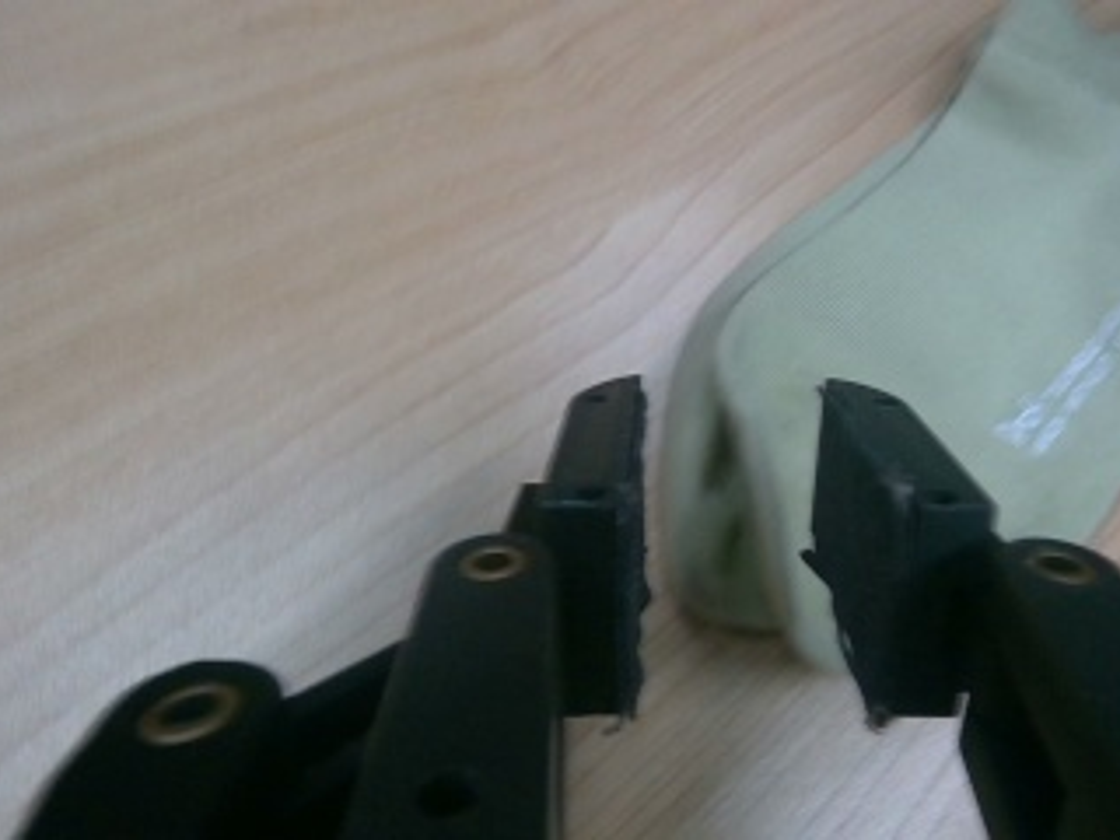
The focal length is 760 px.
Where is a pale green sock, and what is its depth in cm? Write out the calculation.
Pixel: (1013, 278)
Edge pixels: (828, 202), (1114, 500)
Size in the image = sqrt((1114 - 828)^2 + (500 - 202)^2) = 413 px
Real size: about 8.8 cm
Depth = focal length * real size / size in the image = 760 * 8.8 / 413 = 16.2 cm
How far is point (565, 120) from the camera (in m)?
0.178
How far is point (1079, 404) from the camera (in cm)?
16.0
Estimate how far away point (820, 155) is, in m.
0.183
